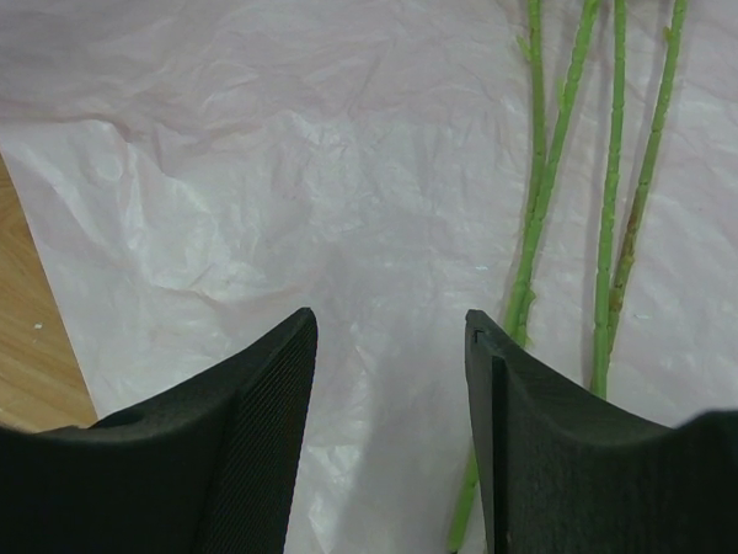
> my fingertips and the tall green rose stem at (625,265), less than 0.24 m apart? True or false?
True
